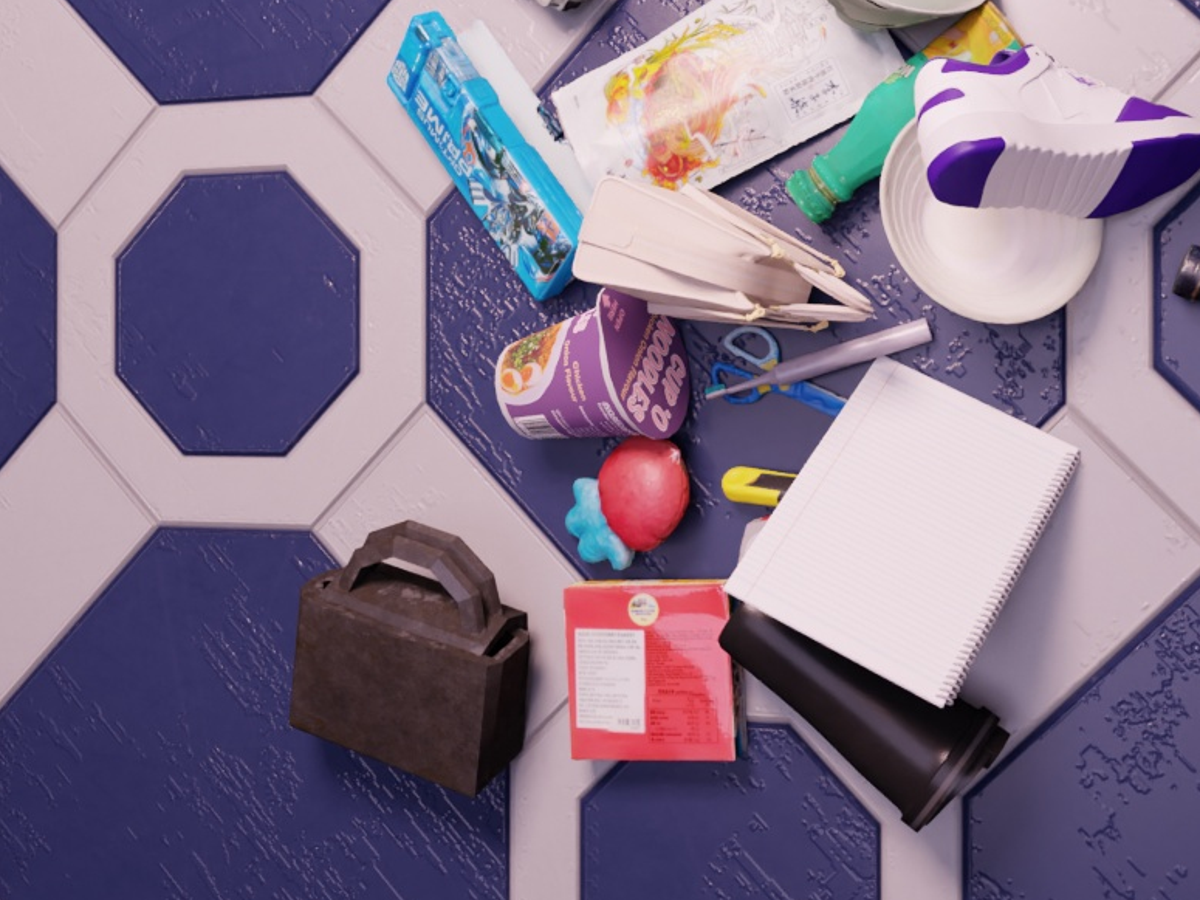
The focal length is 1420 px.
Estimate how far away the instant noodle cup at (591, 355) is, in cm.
114.6
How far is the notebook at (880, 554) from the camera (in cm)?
105.0
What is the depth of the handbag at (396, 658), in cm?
118.9
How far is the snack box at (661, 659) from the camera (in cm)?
116.6
